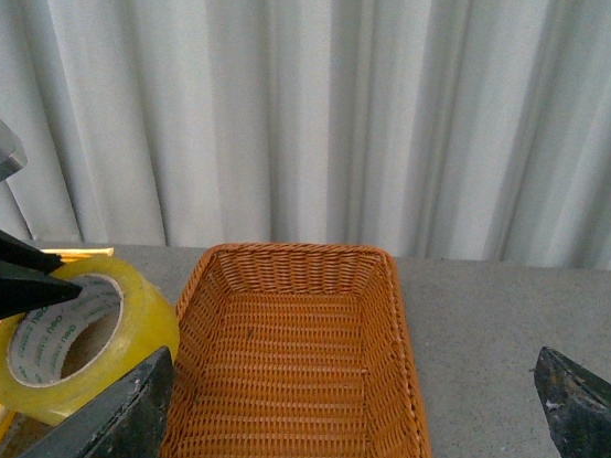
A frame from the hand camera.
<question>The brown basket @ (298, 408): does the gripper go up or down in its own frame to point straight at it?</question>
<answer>down</answer>
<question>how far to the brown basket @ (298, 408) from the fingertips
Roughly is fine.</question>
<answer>34 cm</answer>
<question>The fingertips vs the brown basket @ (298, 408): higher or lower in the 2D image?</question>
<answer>higher</answer>
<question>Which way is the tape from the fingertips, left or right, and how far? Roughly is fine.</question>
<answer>19 cm to the left</answer>
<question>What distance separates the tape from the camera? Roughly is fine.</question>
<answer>32 cm</answer>
